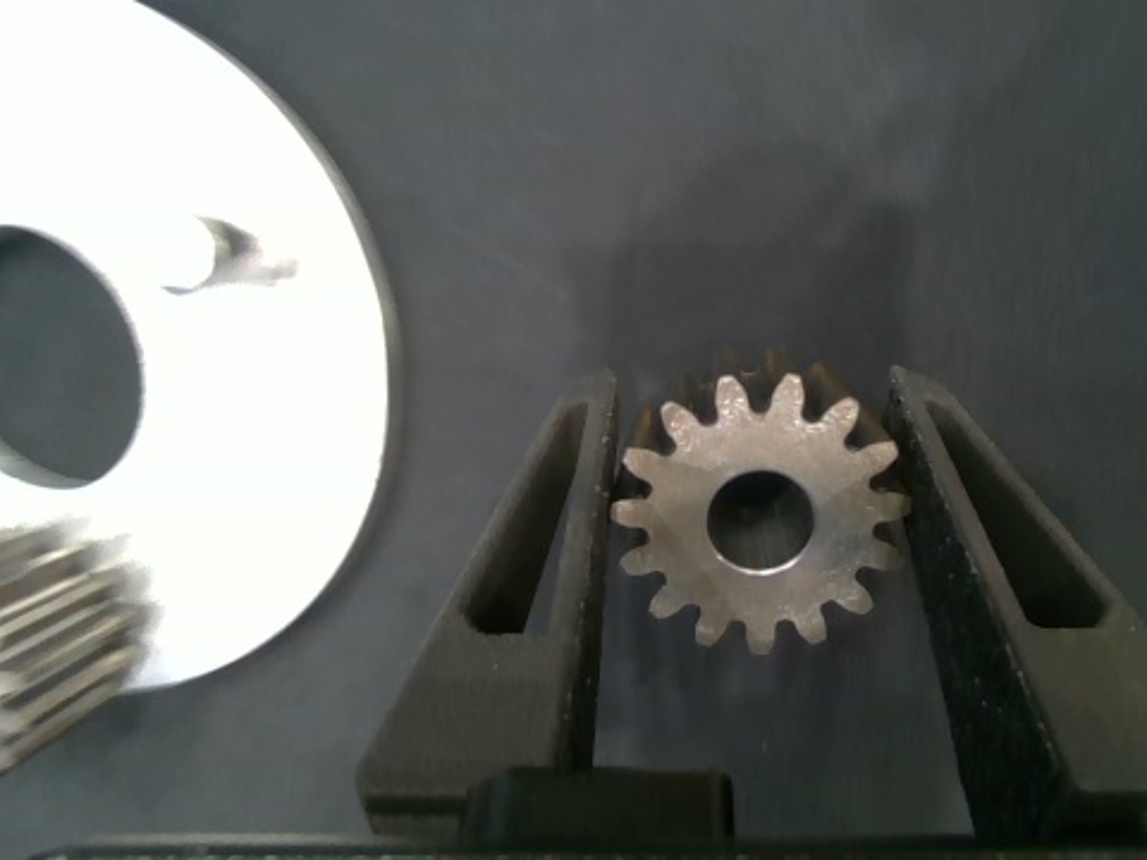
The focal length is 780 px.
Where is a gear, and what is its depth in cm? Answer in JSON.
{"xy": [758, 514], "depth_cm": 11.9}
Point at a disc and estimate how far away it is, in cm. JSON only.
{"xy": [101, 139], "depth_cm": 13.9}
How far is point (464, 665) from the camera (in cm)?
7.3
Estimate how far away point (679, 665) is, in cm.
15.8
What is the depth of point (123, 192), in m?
0.141
